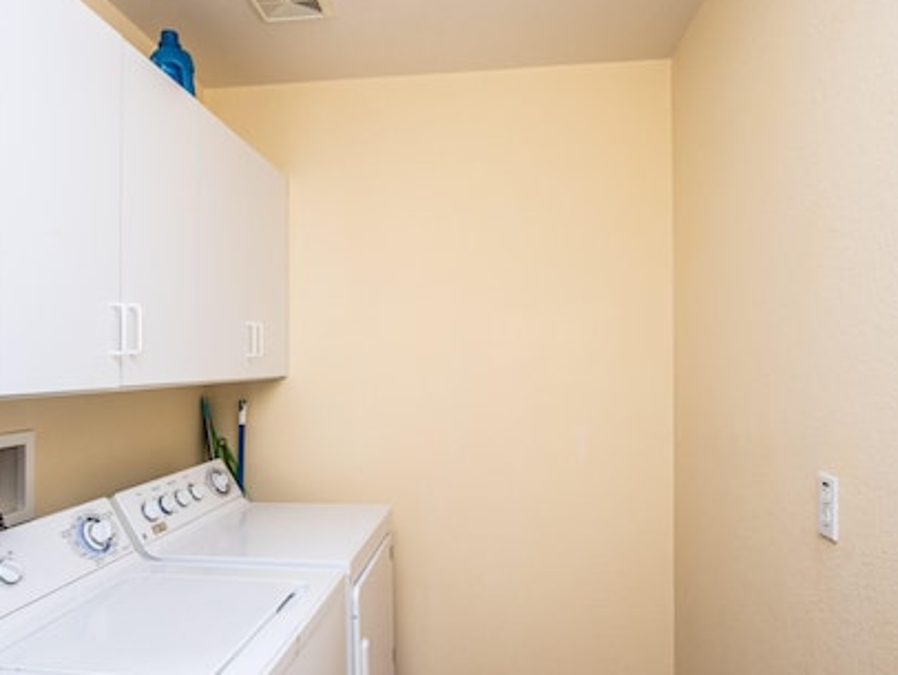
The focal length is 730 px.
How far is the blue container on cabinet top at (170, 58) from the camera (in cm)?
206.2
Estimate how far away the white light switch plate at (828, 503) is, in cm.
140.6
